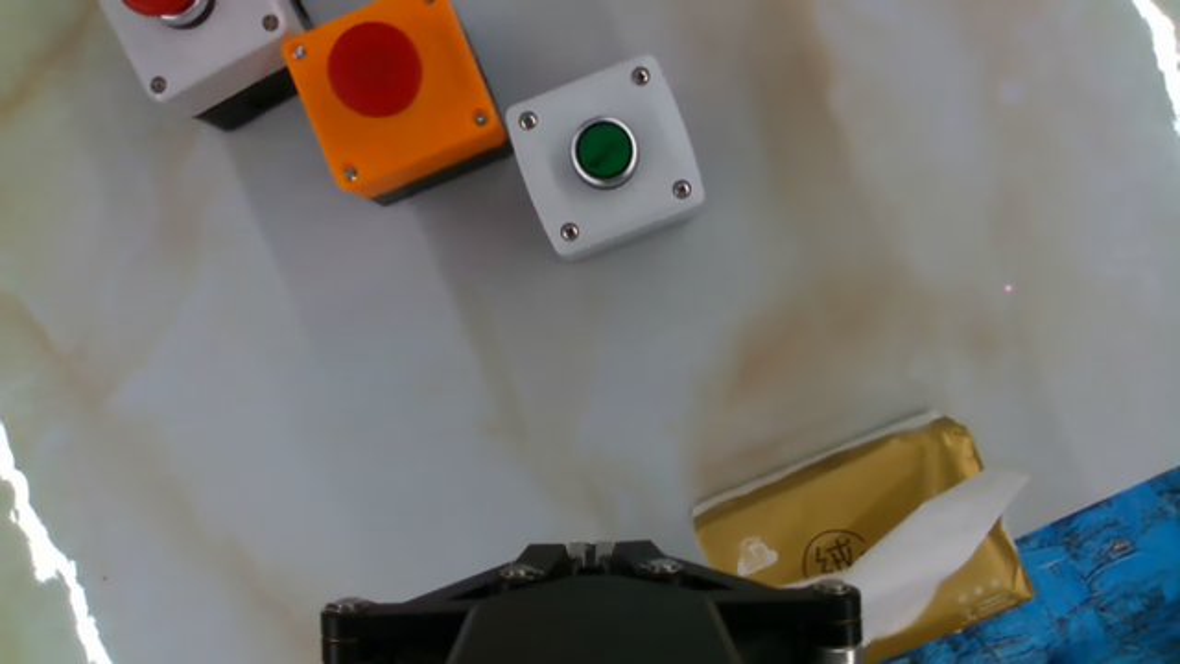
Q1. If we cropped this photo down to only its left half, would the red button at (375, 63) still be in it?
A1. Yes.

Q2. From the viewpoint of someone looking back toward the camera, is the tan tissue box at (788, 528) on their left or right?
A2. Left.

